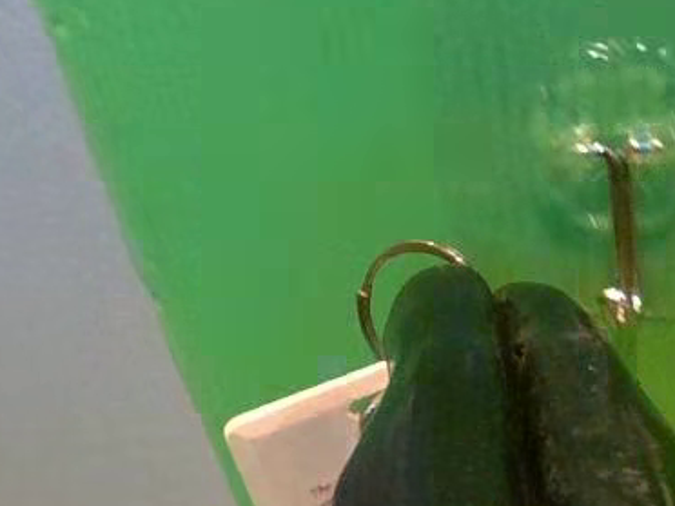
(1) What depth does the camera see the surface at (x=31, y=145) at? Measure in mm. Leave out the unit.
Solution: 182
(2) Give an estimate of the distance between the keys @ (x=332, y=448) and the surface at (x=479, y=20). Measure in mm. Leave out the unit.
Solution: 72
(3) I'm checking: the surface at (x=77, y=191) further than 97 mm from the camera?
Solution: yes
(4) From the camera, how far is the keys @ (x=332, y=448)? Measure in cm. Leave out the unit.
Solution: 12.2
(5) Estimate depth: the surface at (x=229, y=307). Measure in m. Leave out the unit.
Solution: 0.163
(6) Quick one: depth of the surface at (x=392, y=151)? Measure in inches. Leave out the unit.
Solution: 4.8
